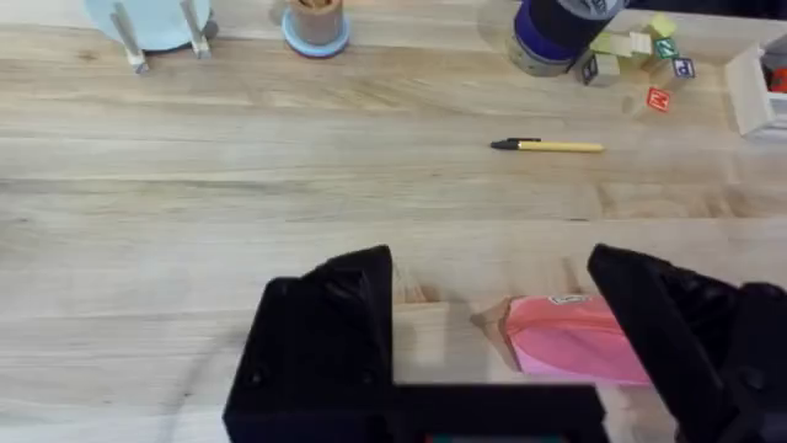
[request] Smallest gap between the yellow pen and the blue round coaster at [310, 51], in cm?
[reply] approximately 21.1 centimetres
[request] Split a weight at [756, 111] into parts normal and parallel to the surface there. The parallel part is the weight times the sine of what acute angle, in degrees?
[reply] approximately 87 deg
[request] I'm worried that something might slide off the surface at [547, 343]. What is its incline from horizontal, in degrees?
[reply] approximately 67 deg
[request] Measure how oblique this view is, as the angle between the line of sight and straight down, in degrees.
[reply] approximately 19 deg
